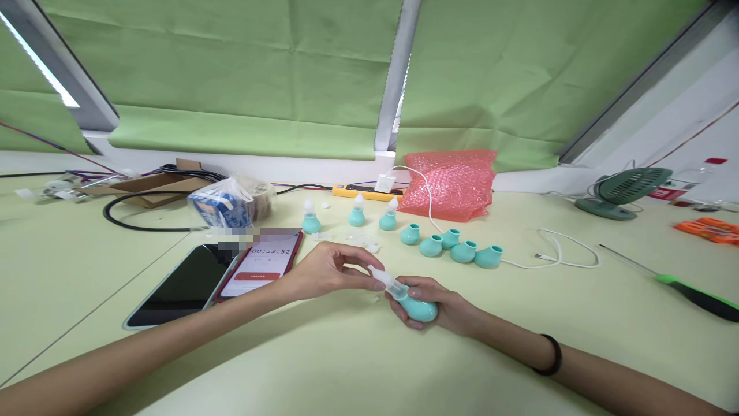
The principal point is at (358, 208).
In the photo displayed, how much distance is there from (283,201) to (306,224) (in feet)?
0.52

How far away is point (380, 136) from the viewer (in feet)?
1.88

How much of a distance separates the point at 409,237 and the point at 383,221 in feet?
0.23

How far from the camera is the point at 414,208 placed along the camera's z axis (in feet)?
1.52

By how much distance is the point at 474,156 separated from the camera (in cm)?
47.7

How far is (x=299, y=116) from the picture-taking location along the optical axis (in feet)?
1.75

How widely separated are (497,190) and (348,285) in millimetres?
760

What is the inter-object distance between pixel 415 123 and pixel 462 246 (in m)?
0.43

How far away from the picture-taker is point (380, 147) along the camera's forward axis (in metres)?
0.59

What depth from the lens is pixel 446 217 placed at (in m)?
0.45

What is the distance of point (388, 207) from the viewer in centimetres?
37.6

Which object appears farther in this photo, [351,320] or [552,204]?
[552,204]

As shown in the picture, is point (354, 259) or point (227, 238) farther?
point (227, 238)

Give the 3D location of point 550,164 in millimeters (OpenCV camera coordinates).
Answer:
(655, -201, 627)

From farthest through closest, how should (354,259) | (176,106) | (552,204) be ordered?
(552,204)
(176,106)
(354,259)

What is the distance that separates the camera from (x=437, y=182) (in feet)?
1.48

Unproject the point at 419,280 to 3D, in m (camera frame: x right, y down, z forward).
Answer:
(0.076, 0.119, 0.232)

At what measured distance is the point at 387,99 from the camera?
1.644ft

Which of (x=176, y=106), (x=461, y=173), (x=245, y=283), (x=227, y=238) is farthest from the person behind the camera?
(x=176, y=106)

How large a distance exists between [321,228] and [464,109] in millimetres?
519

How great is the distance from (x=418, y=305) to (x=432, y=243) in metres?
0.15

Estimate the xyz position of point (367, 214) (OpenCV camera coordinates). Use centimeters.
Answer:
(2.1, 1.8, 48.3)

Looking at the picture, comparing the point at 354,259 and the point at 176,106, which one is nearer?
the point at 354,259
